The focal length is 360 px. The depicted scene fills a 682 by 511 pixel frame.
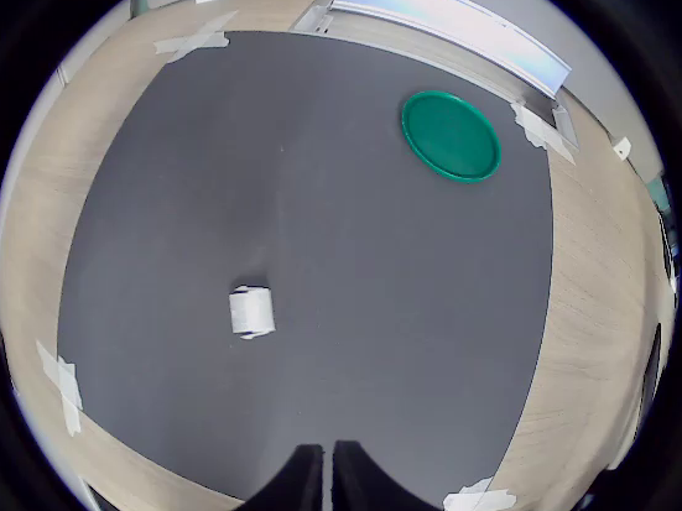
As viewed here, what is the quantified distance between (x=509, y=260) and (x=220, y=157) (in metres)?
0.22

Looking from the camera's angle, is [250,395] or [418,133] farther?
[418,133]

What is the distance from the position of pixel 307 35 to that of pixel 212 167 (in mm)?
168

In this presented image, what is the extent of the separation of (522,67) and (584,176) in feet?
0.52

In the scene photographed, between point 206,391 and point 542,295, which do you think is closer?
point 206,391

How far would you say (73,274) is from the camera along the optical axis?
0.620 ft

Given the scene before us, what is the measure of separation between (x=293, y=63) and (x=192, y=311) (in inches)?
8.36

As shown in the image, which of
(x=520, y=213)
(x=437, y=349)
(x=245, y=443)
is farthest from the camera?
(x=520, y=213)

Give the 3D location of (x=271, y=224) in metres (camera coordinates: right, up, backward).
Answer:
(-0.043, 0.019, -0.217)

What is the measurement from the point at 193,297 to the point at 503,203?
23.2 centimetres

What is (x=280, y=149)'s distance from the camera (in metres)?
0.23

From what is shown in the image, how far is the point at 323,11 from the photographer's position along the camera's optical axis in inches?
11.24

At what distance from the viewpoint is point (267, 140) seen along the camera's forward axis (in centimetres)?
22.9

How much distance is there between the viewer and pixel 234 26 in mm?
259

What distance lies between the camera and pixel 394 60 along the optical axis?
26.3 cm

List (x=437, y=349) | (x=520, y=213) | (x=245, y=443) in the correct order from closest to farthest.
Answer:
(x=245, y=443) < (x=437, y=349) < (x=520, y=213)

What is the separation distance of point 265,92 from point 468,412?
283 mm

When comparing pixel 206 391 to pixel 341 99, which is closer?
pixel 206 391

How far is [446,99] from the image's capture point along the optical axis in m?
0.26

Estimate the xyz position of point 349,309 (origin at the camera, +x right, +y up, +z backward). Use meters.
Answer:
(0.005, -0.033, -0.211)

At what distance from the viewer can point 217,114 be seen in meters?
0.23

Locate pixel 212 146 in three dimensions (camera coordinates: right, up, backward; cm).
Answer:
(-9.2, 7.9, -22.4)

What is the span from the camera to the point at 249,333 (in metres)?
0.20
